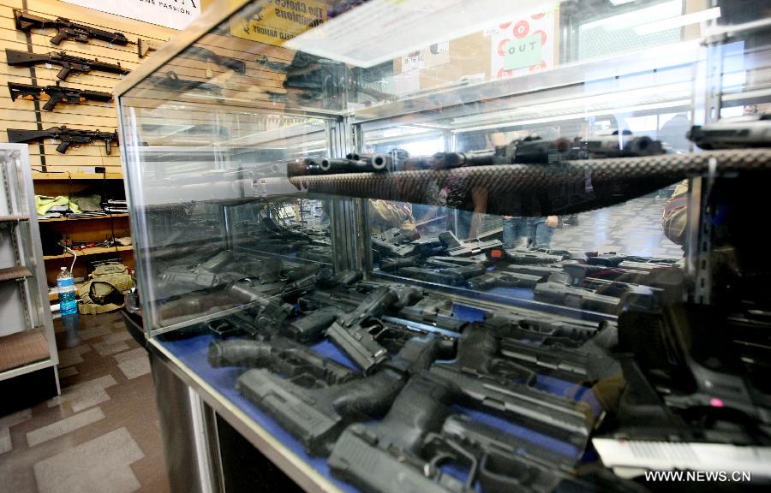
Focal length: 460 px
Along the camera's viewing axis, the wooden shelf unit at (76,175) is 154.2 inches out.
